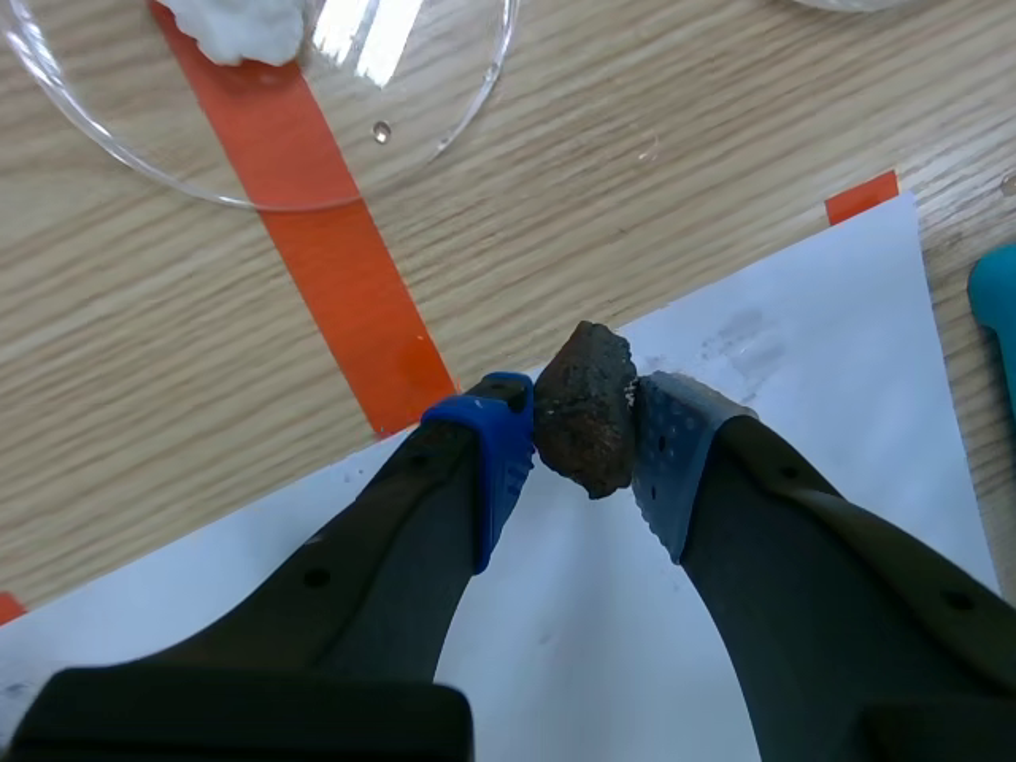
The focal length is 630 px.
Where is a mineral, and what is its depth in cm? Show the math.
Pixel: (584, 399)
Edges: (582, 486), (588, 321)
Span in the image = sqrt((588 - 582)**2 + (486 - 321)**2) = 165 px
Real span ~ 3.6 cm
Depth = focal length * real span / span in the image = 630 * 3.6 / 165 = 13.7 cm
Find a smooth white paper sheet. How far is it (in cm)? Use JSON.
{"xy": [792, 334], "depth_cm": 14.9}
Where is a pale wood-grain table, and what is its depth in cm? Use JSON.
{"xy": [665, 145], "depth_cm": 13.6}
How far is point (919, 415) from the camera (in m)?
0.161
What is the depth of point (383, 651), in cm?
8.3
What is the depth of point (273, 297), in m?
0.127
